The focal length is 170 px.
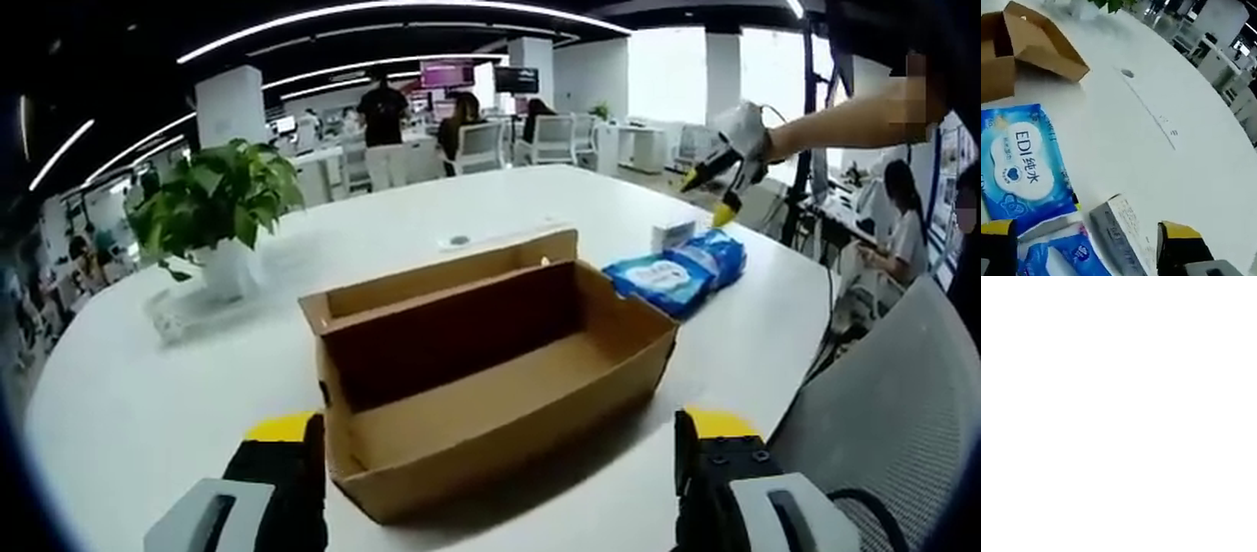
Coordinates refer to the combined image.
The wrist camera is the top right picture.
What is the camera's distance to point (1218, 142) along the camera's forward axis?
0.509m

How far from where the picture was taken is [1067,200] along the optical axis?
0.616 ft

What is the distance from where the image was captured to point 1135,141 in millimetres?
344

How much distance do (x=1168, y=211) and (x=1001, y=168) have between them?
276 millimetres

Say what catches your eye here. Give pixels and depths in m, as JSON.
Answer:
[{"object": "large wipe pack", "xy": [1017, 164], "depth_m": 0.184}, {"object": "smaller blue pack", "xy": [1070, 275], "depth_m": 0.124}, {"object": "small grey-white carton", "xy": [1124, 238], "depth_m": 0.174}]

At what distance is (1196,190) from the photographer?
0.347 m

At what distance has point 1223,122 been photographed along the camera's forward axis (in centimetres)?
62.8

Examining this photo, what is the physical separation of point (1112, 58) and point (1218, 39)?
5.069 meters

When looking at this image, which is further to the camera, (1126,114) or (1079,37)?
(1079,37)

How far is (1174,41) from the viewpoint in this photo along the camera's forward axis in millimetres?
2827

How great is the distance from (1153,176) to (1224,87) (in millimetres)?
3056

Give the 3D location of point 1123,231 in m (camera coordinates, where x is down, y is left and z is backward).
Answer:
(0.102, -0.009, -0.173)

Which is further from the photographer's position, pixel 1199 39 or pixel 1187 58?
pixel 1187 58

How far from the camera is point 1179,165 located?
1.190 ft

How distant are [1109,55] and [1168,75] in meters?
0.241

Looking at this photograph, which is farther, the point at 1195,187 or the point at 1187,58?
the point at 1187,58

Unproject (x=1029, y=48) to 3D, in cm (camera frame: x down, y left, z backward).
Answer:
(-13.7, 12.7, -20.8)

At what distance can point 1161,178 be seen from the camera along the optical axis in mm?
320
